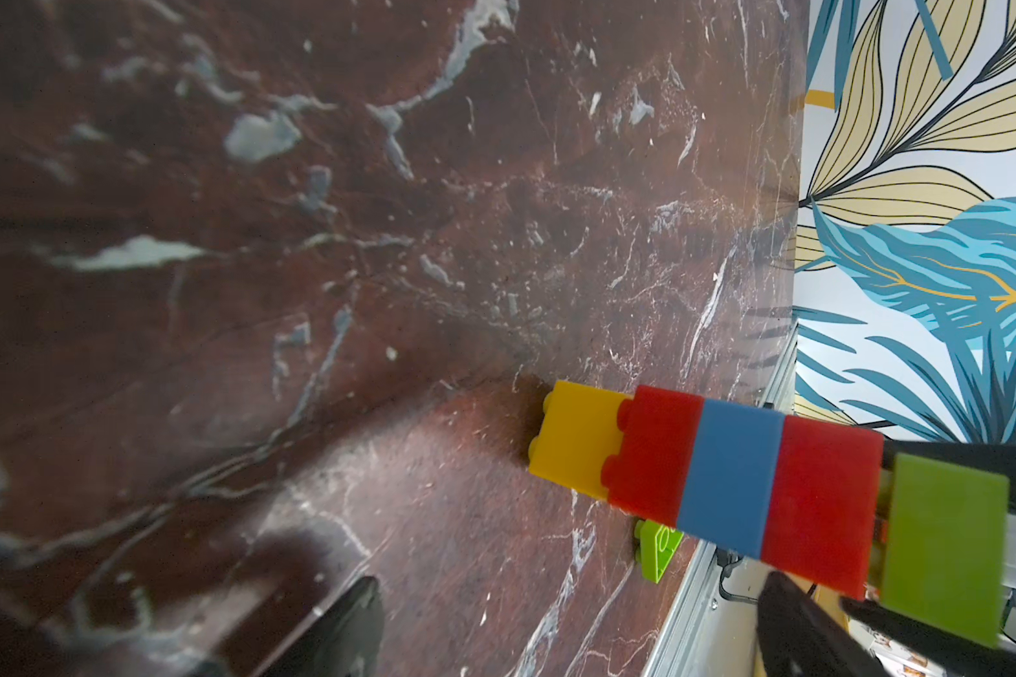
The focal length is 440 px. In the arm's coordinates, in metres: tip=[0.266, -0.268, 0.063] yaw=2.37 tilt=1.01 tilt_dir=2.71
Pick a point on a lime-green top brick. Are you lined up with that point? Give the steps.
Lime-green top brick: at (947, 536)
Where the gripper would land, going straight down: (427, 520)
Offset right in the picture ≈ 0.043 m
Offset up in the picture ≈ 0.012 m (measured parallel to the ground, though from here the point appears below the landing spot)
Picture right, in the arm's axes = (cos(yaw), sin(yaw)) = (cos(2.37), sin(2.37)) = (-0.717, 0.697)
Picture up, in the arm's axes = (-sin(yaw), cos(yaw)) = (-0.697, -0.717)
Move = offset right * picture right + offset up * picture up = 0.043 * (-0.717, 0.697) + 0.012 * (-0.697, -0.717) = (-0.039, 0.021) m
Goal = tip + move = (0.266, -0.268) + (-0.039, 0.021) = (0.227, -0.247) m
Distance to move = sqrt((-0.039)^2 + 0.021^2) = 0.044 m
Lined up (within 0.02 m)? 0.044 >= 0.02, so no
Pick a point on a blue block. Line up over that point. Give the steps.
Blue block: at (731, 488)
Where the gripper would land, going straight down: (427, 520)
Offset right in the picture ≈ 0.027 m
Offset up in the picture ≈ 0.018 m
Picture right, in the arm's axes = (cos(yaw), sin(yaw)) = (cos(2.37), sin(2.37)) = (-0.717, 0.697)
Picture up, in the arm's axes = (-sin(yaw), cos(yaw)) = (-0.697, -0.717)
Move = offset right * picture right + offset up * picture up = 0.027 * (-0.717, 0.697) + 0.018 * (-0.697, -0.717) = (-0.032, 0.006) m
Goal = tip + move = (0.266, -0.268) + (-0.032, 0.006) = (0.234, -0.262) m
Distance to move = sqrt((-0.032)^2 + 0.006^2) = 0.033 m
Lined up before the move (within 0.02 m)? 0.033 >= 0.02, so no
